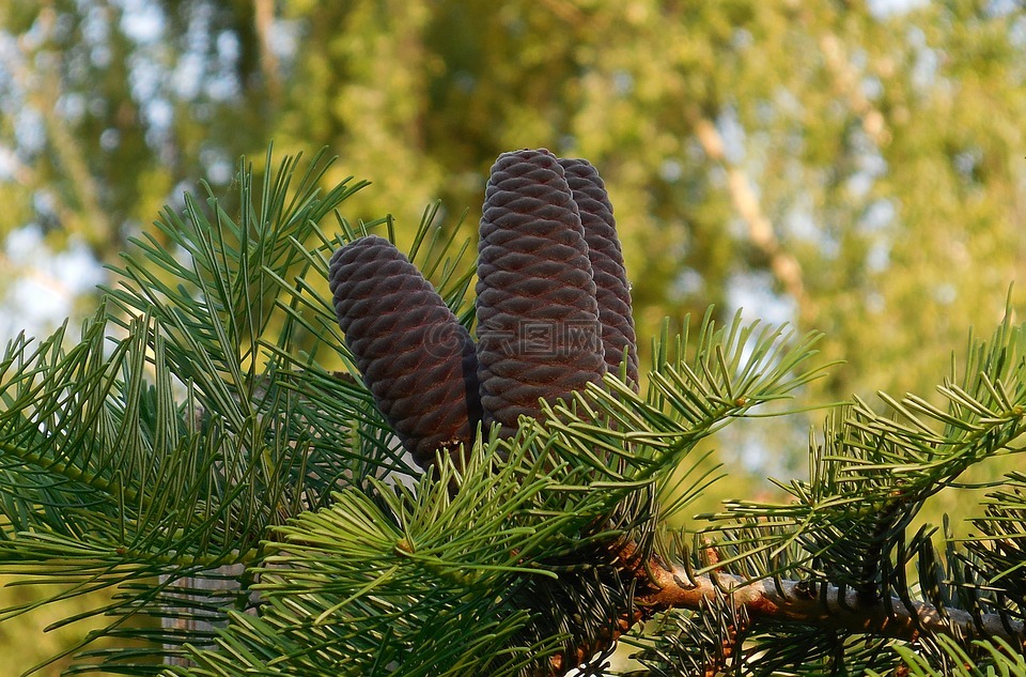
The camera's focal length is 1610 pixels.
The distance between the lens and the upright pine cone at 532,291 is 23 inches.
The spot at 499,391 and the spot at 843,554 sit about 6 inches from each other.
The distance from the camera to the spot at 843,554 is 23 inches.
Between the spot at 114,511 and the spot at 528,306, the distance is 7 inches.
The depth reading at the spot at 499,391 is 23 inches.
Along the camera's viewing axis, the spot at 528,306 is 23 inches out.
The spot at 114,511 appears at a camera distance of 23 inches.
